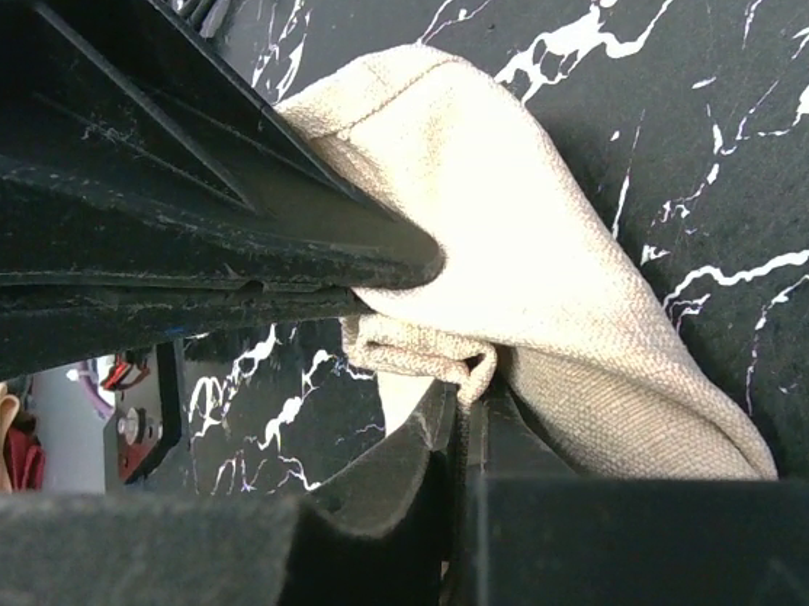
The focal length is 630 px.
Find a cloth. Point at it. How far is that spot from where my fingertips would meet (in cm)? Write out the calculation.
Where the fingertips would meet: pixel (467, 387), depth ≈ 14.9 cm
Cloth: pixel (411, 124), depth ≈ 13.2 cm
Forward = object depth - fingertip depth = 13.2 - 14.9 = -1.7 cm
Right of the fingertips ≈ -1.1 cm
Down from the fingertips ≈ -5.7 cm
Straight-line distance = sqrt(forward^2 + right^2 + down^2) = sqrt((-1.7)^2 + (-1.1)^2 + (-5.7)^2) = 6.0 cm
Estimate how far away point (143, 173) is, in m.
0.10
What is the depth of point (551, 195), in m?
0.12
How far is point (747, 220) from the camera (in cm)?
11.8
